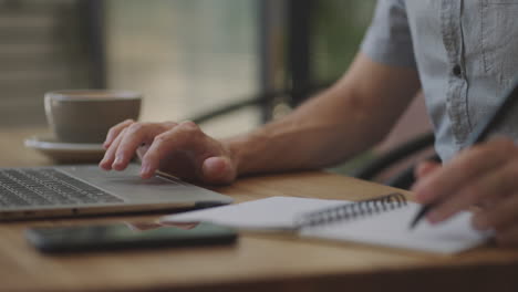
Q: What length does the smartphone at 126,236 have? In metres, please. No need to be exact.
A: 0.15 m
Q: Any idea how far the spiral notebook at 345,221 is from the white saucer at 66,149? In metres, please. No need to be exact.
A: 0.41 m
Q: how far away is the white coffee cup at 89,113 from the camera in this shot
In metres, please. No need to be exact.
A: 1.21 m
